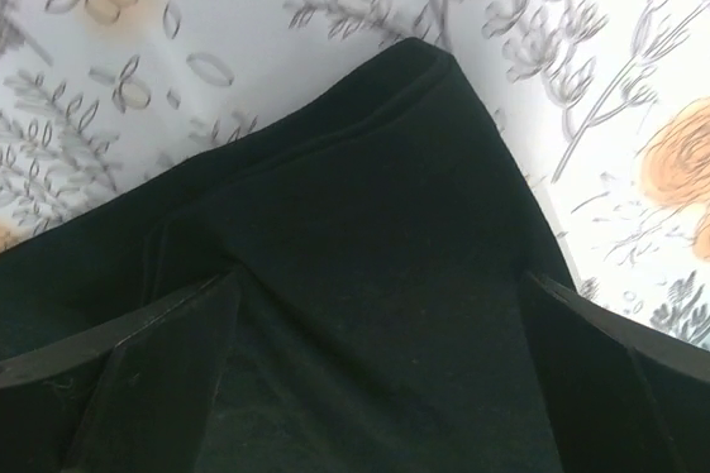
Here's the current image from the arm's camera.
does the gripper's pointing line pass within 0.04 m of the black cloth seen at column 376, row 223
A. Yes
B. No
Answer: A
